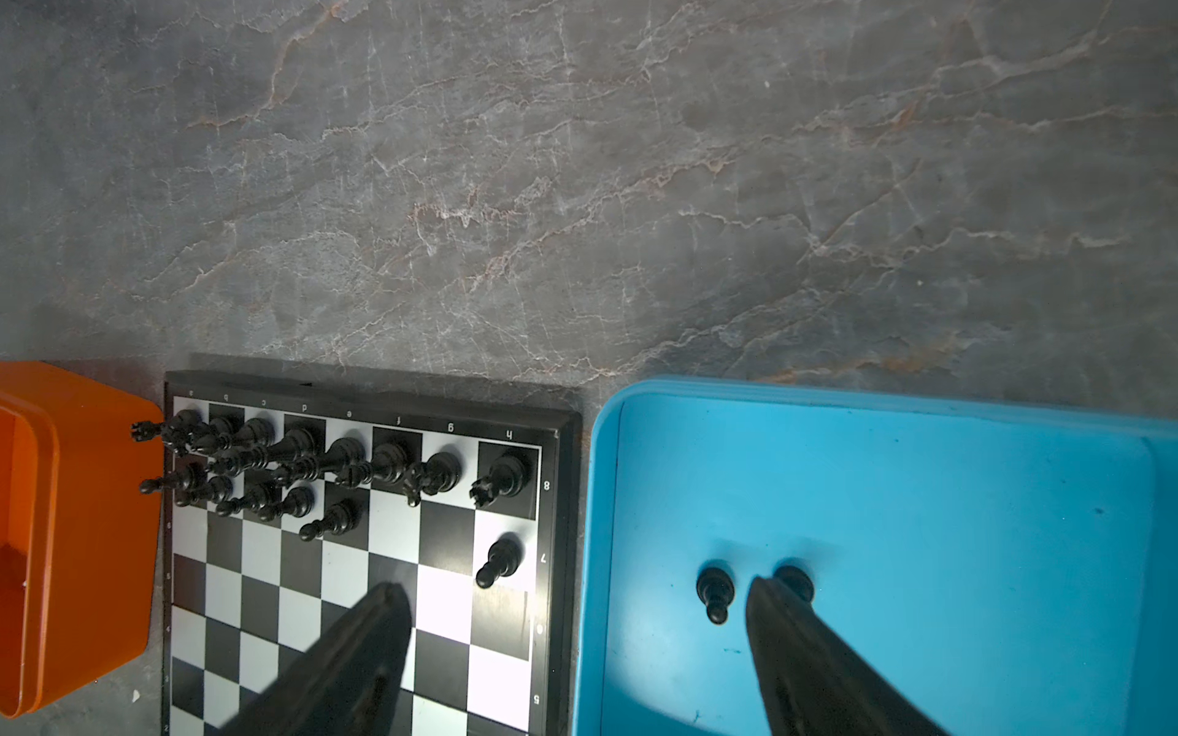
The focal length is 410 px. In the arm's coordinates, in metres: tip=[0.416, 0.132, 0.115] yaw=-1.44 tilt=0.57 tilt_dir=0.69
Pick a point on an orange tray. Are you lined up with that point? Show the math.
Orange tray: at (88, 596)
Going straight down, the gripper lands at: (641, 484)
Offset right in the image ≈ -0.350 m
Offset up in the image ≈ -0.086 m
Image right, in the arm's axes = (cos(yaw), sin(yaw)) = (cos(-1.44), sin(-1.44)) = (0.130, -0.991)
Image up, in the arm's axes = (-sin(yaw), cos(yaw)) = (0.991, 0.130)
Move = offset right × image right + offset up × image up = -0.350 × (0.130, -0.991) + (-0.086) × (0.991, 0.130) = (-0.131, 0.336) m
New position = tip + move = (0.416, 0.132) + (-0.131, 0.336) = (0.285, 0.468) m
Distance to move = √((-0.131)² + 0.336²) = 0.361 m
Lined up (within 0.02 m)? 0.361 ≥ 0.02, so no
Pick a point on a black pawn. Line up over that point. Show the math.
Black pawn: at (713, 586)
Going straight down, the gripper lands at: (641, 484)
Offset right in the image ≈ 0.031 m
Offset up in the image ≈ -0.035 m
Image right, in the arm's axes = (cos(yaw), sin(yaw)) = (cos(-1.44), sin(-1.44)) = (0.130, -0.991)
Image up, in the arm's axes = (-sin(yaw), cos(yaw)) = (0.991, 0.130)
Move = offset right × image right + offset up × image up = 0.031 × (0.130, -0.991) + (-0.035) × (0.991, 0.130) = (-0.031, -0.035) m
New position = tip + move = (0.416, 0.132) + (-0.031, -0.035) = (0.385, 0.097) m
Distance to move = √((-0.031)² + (-0.035)²) = 0.047 m
Lined up before moving (within 0.02 m)? 0.047 ≥ 0.02, so no
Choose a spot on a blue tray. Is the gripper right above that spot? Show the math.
Blue tray: at (979, 527)
Going straight down, the gripper lands at: (641, 484)
Offset right in the image ≈ 0.123 m
Offset up in the image ≈ -0.006 m
Image right, in the arm's axes = (cos(yaw), sin(yaw)) = (cos(-1.44), sin(-1.44)) = (0.130, -0.991)
Image up, in the arm's axes = (-sin(yaw), cos(yaw)) = (0.991, 0.130)
Move = offset right × image right + offset up × image up = 0.123 × (0.130, -0.991) + (-0.006) × (0.991, 0.130) = (0.010, -0.123) m
New position = tip + move = (0.416, 0.132) + (0.010, -0.123) = (0.426, 0.009) m
Distance to move = √(0.010² + (-0.123)²) = 0.123 m
Lined up (within 0.02 m)? 0.123 ≥ 0.02, so no
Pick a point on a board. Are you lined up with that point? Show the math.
Board: at (259, 589)
Going straight down, the gripper lands at: (641, 484)
Offset right in the image ≈ -0.223 m
Offset up in the image ≈ -0.071 m
Image right, in the arm's axes = (cos(yaw), sin(yaw)) = (cos(-1.44), sin(-1.44)) = (0.130, -0.991)
Image up, in the arm's axes = (-sin(yaw), cos(yaw)) = (0.991, 0.130)
Move = offset right × image right + offset up × image up = -0.223 × (0.130, -0.991) + (-0.071) × (0.991, 0.130) = (-0.099, 0.212) m
New position = tip + move = (0.416, 0.132) + (-0.099, 0.212) = (0.317, 0.344) m
Distance to move = √((-0.099)² + 0.212²) = 0.234 m
Lined up (within 0.02 m)? 0.234 ≥ 0.02, so no
